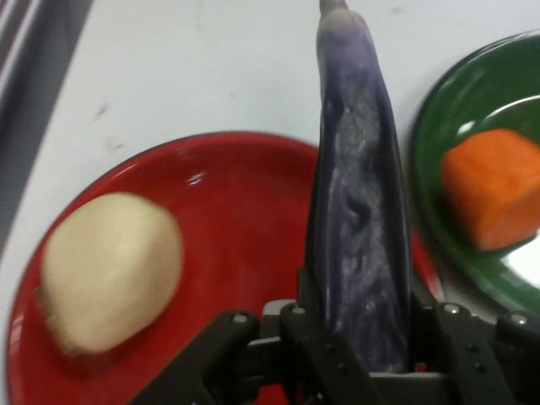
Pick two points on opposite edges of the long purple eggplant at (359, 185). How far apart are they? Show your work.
True size: about 2.9 cm
Edge pixels: (315, 184), (402, 187)
Apparent size = sqrt((402 - 315)^2 + (187 - 184)^2) = 87 px
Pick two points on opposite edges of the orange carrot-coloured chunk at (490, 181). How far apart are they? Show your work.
True size: about 6.7 cm
Edge pixels: (490, 131), (490, 249)
Apparent size = 249 - 131 = 118 px
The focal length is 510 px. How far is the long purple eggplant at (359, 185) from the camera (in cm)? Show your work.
Distance from the camera = focal length * true size / apparent size = 510 * 2.9 / 87 = 17.0 cm
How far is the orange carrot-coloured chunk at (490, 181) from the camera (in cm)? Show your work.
Distance from the camera = focal length * true size / apparent size = 510 * 6.7 / 118 = 29.0 cm
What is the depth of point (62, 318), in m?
0.272
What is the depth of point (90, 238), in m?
0.275
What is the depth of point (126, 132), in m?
0.391
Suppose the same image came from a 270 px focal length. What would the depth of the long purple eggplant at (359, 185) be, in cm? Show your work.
Distance from the camera = focal length * true size / apparent size = 270 * 2.9 / 87 = 9.0 cm
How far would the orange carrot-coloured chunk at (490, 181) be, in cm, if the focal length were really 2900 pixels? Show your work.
Distance from the camera = focal length * true size / apparent size = 2900 * 6.7 / 118 = 164.7 cm
